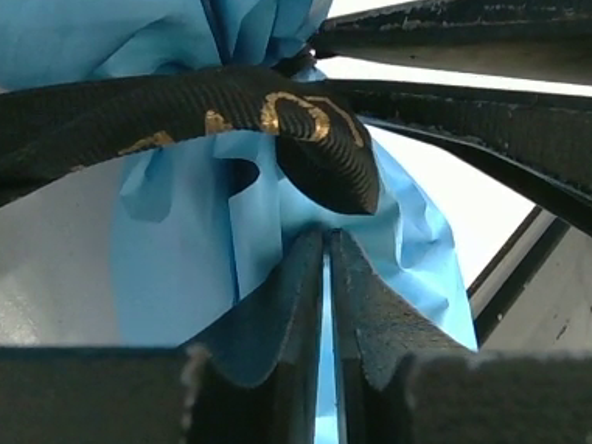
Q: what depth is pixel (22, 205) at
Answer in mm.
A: around 128 mm
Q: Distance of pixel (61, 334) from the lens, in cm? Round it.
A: around 14 cm
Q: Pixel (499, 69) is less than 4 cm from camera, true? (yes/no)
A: no
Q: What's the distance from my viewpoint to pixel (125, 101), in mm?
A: around 75 mm
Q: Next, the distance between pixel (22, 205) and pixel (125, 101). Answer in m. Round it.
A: around 0.06 m
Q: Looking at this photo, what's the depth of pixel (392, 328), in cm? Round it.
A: around 9 cm
